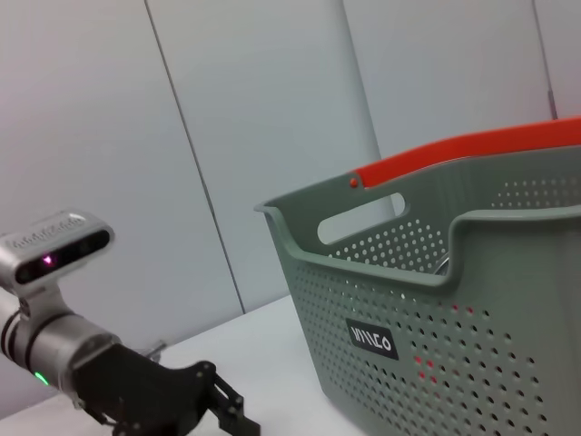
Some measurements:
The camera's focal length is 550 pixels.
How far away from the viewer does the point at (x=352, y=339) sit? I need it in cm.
40.8 centimeters

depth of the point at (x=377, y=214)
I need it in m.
0.951 meters

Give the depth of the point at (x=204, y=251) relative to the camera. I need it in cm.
84.7 centimeters

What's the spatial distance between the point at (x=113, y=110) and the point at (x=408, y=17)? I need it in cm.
42.3 centimeters

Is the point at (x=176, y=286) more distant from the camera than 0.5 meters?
yes

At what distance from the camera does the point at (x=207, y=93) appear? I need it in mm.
824 millimeters

